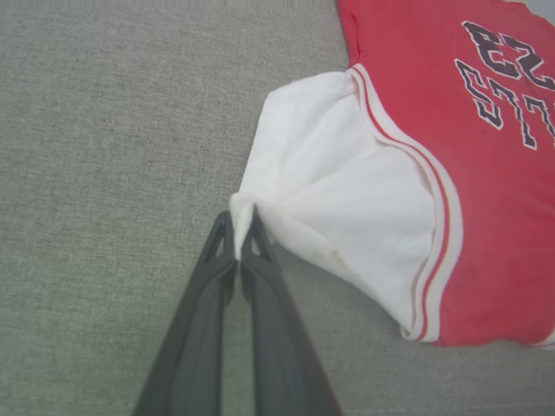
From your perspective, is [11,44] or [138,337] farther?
[11,44]

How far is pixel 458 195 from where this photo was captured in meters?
0.18

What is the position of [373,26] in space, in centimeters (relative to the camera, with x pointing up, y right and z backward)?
(14.4, 7.6, -22.4)

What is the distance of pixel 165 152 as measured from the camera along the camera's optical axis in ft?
0.45

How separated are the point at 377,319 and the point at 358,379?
0.03m

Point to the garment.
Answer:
(458,231)

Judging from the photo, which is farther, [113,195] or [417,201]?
[417,201]

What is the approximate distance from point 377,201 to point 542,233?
5.25 inches

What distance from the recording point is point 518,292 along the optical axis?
0.17 m

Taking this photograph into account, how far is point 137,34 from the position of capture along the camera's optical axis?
15.8 centimetres

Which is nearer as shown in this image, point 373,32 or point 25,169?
point 25,169

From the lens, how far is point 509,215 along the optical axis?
7.41 inches

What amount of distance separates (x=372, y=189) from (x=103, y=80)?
155 millimetres

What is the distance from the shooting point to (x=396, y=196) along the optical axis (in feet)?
0.49

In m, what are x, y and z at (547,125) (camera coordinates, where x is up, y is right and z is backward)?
(0.069, 0.223, -0.241)

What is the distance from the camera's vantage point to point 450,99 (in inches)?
8.46

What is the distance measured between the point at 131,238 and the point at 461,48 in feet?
0.99

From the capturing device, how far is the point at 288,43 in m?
0.19
